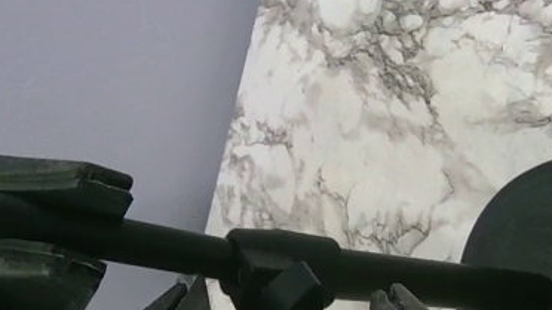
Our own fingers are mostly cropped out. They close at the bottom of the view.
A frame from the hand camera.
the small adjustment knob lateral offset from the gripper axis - left: 0.1 inches
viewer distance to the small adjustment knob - 5.5 inches
